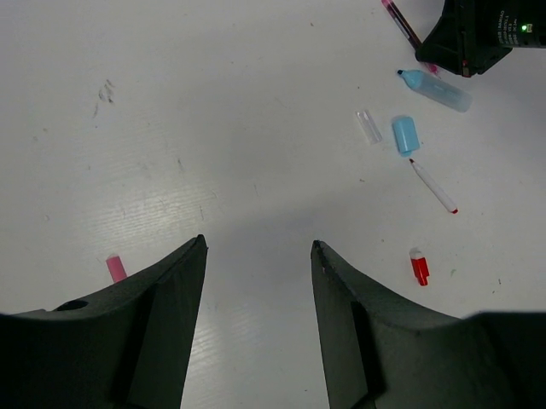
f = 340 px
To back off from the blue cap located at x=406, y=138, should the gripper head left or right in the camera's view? left
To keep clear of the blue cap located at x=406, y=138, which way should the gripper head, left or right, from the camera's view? left
